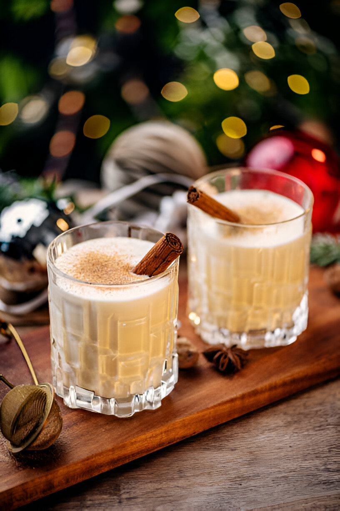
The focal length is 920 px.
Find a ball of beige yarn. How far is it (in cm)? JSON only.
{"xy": [152, 154], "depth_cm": 77.6}
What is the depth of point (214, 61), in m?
0.848
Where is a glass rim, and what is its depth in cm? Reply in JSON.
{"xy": [98, 283], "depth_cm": 53.9}
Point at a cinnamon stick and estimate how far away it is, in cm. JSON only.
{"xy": [211, 205], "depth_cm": 60.9}
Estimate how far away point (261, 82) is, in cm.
86.3
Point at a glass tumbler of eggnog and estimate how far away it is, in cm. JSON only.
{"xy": [111, 320], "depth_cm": 54.8}
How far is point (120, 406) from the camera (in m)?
0.574
